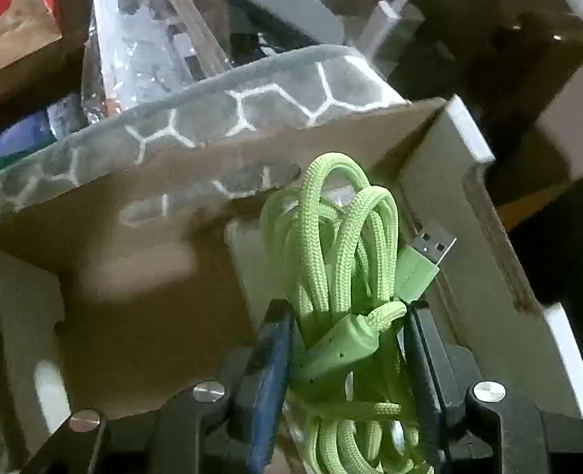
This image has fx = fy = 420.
estimated depth of the surface at (x=169, y=59) = 39.9 cm
the surface at (x=252, y=80) distance from lens = 20.0 cm
depth of the surface at (x=144, y=88) = 37.1 cm
the surface at (x=540, y=74) vs the surface at (x=25, y=254) farther = the surface at (x=540, y=74)
the surface at (x=144, y=88) to the surface at (x=169, y=59) dist = 5.2 cm
camera range to the surface at (x=567, y=292) = 18.4 cm
the surface at (x=292, y=414) distance from viewpoint = 15.3 cm
real distance the surface at (x=292, y=414) to the surface at (x=25, y=254) = 11.8 cm
